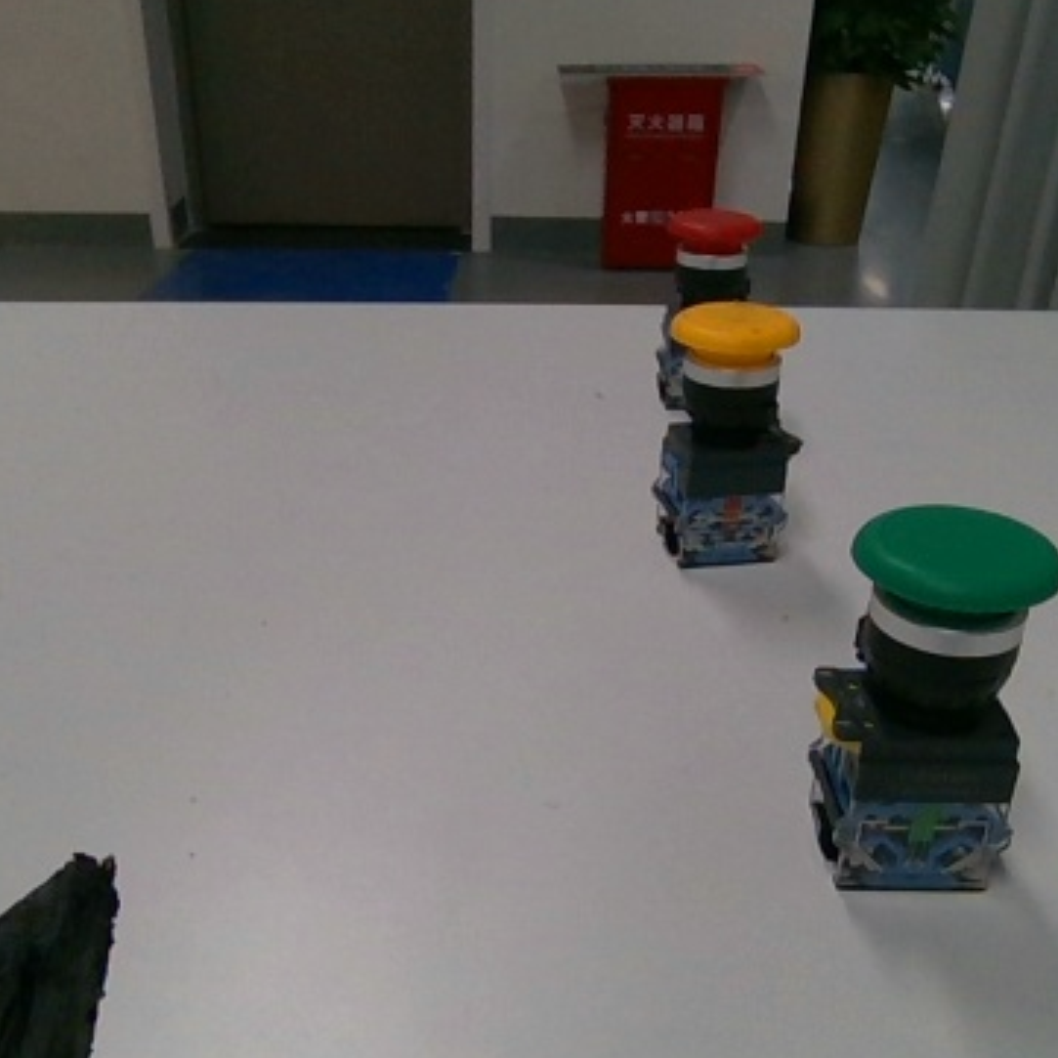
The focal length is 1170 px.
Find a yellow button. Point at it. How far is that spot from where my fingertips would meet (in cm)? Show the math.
Where the fingertips would meet: at (576, 893), depth ~ 10.0 cm
Yellow button: at (728, 332), depth ~ 33.3 cm
Ahead = object depth - fingertip depth = 33.3 - 10.0 = 23.3 cm
Right of the fingertips ~ 6.2 cm
Down from the fingertips ~ -10.8 cm
Straight-line distance = sqrt(ahead**2 + right**2 + down**2) = sqrt(23.3**2 + 6.2**2 + (-10.8)**2) = 26.4 cm
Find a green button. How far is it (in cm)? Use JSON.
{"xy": [936, 558], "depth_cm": 21.2}
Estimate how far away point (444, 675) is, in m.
0.320
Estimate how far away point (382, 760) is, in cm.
28.8
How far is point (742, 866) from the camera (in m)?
0.255
